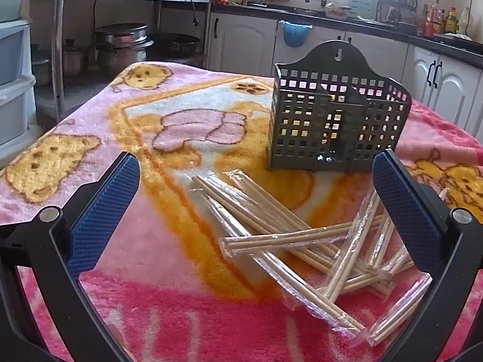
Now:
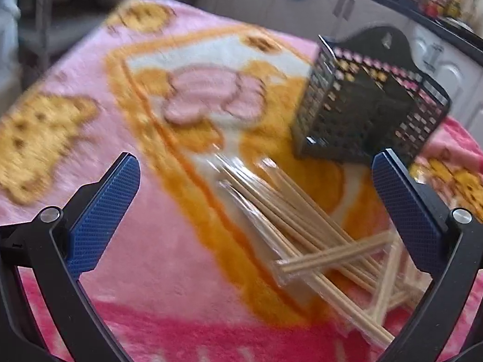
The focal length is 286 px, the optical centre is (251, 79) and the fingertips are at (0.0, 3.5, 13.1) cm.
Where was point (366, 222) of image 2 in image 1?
[332, 216]
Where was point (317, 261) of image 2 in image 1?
[265, 241]
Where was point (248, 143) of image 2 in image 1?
[223, 161]
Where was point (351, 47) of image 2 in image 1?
[306, 67]
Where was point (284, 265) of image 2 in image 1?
[231, 241]
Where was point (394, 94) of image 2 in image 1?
[355, 102]
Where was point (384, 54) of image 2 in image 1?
[340, 68]
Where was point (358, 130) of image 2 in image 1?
[322, 138]
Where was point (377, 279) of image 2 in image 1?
[334, 261]
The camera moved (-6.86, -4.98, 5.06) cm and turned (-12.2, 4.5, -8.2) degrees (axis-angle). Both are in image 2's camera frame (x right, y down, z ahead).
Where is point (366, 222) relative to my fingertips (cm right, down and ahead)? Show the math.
Same point in image 1: (332, 216)
Lens distortion: too large to triangulate
Estimated depth ≈ 24.1 cm
Right of the camera ≈ 11.5 cm
Down from the camera ≈ 14.2 cm
From the fingertips = (right, down, depth) − fingertips = (11.5, 14.2, 24.1) − (0.0, 3.5, 13.1) = (11.5, 10.7, 11.0) cm
Would the fingertips close on that exact spot? no
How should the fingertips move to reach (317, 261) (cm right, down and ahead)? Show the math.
Same point in image 1: (265, 241)
Lens distortion: too large to triangulate
Estimated depth ≈ 17.3 cm
Right of the camera ≈ 4.9 cm
Down from the camera ≈ 13.3 cm
From the fingertips = (right, down, depth) − fingertips = (4.9, 13.3, 17.3) − (0.0, 3.5, 13.1) = (4.9, 9.8, 4.2) cm
Would the fingertips close on that exact spot? no
